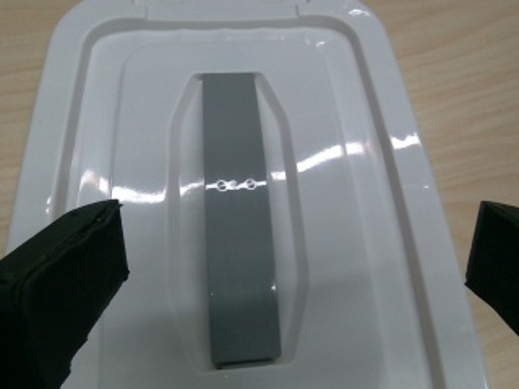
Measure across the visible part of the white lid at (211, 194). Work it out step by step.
Actual size: about 17.9 cm
Edges: (17, 194), (437, 194)
Apparent size = 437 - 17 = 420 px
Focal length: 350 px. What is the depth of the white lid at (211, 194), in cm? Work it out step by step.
Depth = focal length * actual size / apparent size = 350 * 17.9 / 420 = 14.9 cm
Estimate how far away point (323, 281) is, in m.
0.141
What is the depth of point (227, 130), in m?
0.152
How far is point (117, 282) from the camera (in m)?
0.083
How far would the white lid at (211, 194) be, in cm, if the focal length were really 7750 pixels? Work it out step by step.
Depth = focal length * actual size / apparent size = 7750 * 17.9 / 420 = 330.3 cm
